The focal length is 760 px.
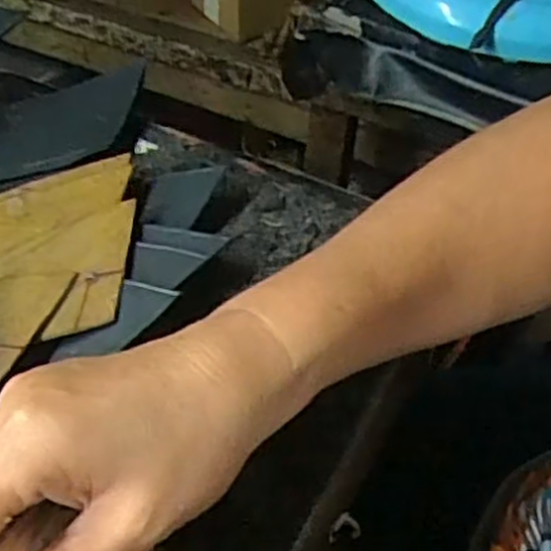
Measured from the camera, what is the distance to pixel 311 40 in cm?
71.6

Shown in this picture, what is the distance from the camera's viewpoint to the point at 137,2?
1.075 metres

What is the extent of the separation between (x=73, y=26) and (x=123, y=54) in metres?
0.095

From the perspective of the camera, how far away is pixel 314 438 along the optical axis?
0.989 feet

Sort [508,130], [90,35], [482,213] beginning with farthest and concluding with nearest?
1. [90,35]
2. [508,130]
3. [482,213]

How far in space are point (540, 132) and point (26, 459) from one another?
25.5 centimetres

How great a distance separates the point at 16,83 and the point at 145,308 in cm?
22.0

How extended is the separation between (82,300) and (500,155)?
7.56 inches

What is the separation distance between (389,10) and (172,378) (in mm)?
548

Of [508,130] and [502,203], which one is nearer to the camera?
[502,203]

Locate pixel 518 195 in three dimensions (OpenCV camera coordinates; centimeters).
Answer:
(10.0, -3.3, 31.6)

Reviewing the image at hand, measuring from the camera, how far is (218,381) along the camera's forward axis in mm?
231

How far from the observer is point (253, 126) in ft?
3.517

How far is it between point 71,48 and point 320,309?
99.7cm

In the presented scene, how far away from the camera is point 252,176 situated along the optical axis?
41.4cm

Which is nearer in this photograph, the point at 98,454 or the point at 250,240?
the point at 98,454

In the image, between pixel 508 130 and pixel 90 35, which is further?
pixel 90 35

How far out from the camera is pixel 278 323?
10.07 inches

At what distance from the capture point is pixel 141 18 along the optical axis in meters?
1.059

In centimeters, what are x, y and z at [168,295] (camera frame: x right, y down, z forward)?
(-4.7, 0.9, 32.9)

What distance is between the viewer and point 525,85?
0.656m

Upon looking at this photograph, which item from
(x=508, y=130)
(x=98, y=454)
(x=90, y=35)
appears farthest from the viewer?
(x=90, y=35)

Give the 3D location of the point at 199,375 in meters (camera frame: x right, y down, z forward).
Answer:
(-0.024, 0.031, 0.232)
